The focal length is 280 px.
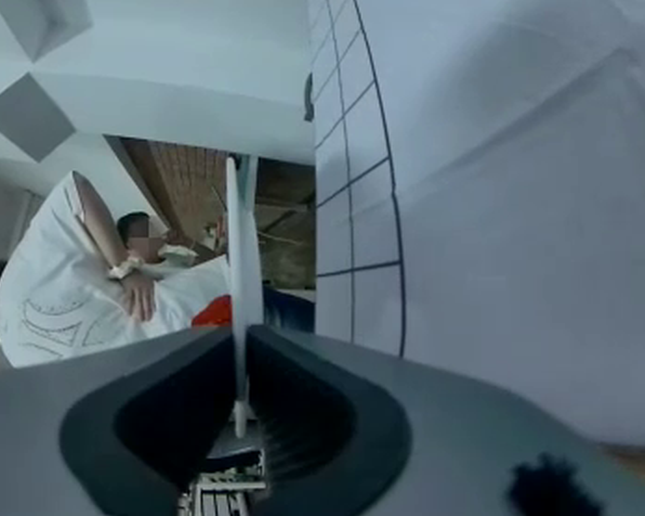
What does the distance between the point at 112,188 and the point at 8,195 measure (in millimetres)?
1308

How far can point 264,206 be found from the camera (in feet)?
7.55

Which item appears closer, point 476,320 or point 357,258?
point 476,320

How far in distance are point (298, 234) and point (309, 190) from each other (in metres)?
0.73

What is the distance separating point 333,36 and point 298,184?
1.69m

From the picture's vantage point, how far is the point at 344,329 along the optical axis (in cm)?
20.9

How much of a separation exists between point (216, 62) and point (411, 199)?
0.73 m

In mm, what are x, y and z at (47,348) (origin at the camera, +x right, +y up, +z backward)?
(-521, -222, -403)

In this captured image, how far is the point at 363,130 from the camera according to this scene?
7.86 inches

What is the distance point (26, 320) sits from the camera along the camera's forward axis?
1.253 ft

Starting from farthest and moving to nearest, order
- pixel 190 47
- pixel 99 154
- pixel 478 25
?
1. pixel 99 154
2. pixel 190 47
3. pixel 478 25

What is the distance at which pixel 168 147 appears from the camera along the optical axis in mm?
1280

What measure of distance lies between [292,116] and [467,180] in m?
0.74

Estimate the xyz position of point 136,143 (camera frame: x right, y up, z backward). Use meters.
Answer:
(-1.000, 0.592, -1.210)

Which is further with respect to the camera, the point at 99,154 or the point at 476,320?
the point at 99,154

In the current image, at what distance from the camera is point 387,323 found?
0.548 ft

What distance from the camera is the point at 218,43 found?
58.6 cm

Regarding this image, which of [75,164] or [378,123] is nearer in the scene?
[378,123]

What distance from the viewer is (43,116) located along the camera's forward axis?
1.765 feet

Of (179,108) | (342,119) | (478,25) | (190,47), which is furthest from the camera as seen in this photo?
(179,108)

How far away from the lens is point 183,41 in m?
0.55

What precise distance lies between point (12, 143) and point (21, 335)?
666mm

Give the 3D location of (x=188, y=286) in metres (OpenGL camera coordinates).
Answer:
(-0.288, -0.074, -0.581)
